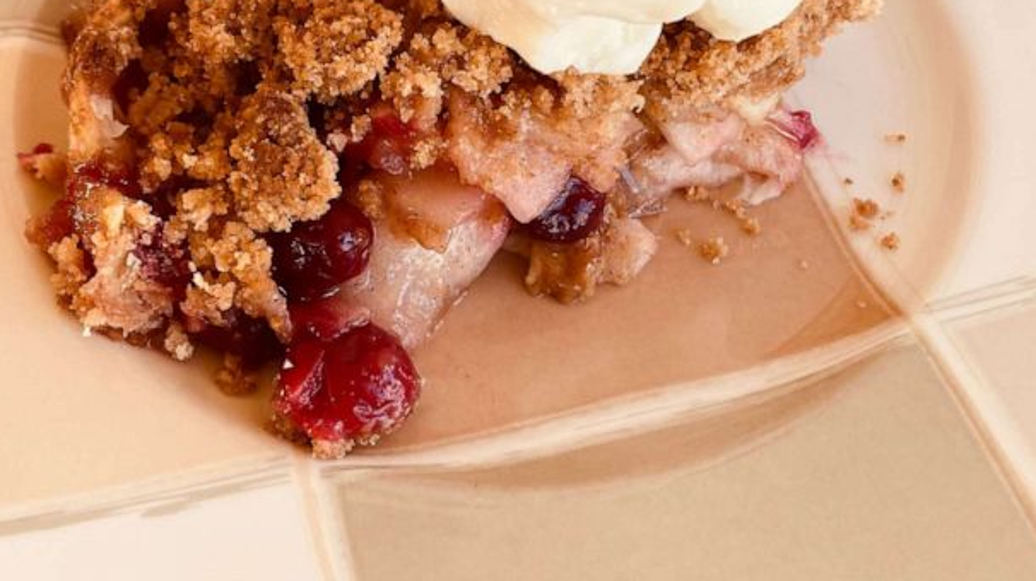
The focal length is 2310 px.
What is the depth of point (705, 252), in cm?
34.9
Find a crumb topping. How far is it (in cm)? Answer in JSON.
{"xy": [322, 50], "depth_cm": 31.7}
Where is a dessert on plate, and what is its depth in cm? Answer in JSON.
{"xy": [424, 45], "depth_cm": 32.1}
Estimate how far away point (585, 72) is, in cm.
32.5
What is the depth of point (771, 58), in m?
0.336
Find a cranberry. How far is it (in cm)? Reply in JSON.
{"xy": [346, 385], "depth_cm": 31.6}
